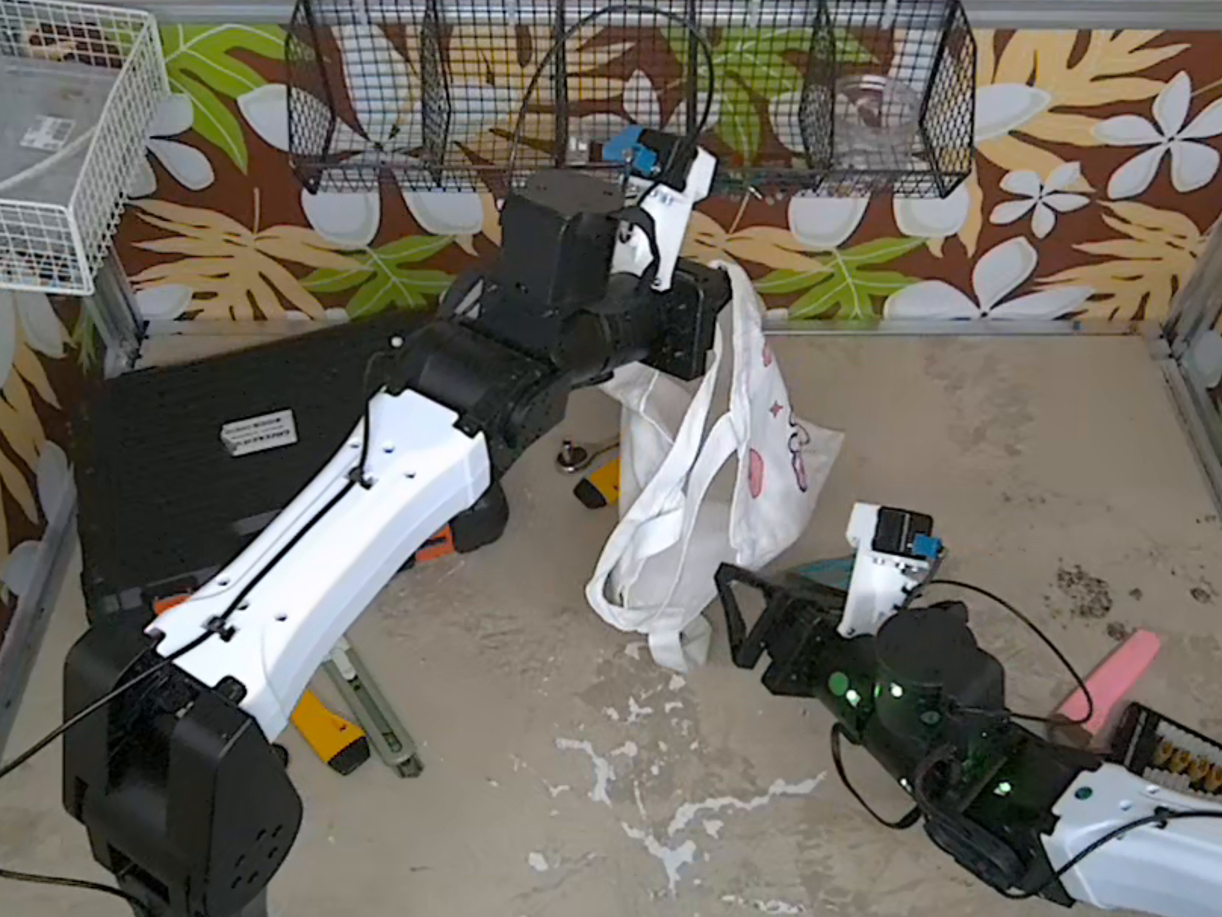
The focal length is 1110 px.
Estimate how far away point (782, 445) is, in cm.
87.1
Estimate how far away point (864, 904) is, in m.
0.853
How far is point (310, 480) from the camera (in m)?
0.538
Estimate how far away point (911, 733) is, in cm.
64.7
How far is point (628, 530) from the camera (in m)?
0.816
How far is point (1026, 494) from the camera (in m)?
1.097
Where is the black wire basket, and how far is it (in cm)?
(773, 73), 99.3 cm
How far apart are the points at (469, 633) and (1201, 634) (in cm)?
66.1
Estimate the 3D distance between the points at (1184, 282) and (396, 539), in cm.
104.3
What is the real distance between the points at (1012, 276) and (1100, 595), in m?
0.382
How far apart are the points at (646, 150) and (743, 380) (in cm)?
19.6
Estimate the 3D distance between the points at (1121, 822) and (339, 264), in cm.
92.6
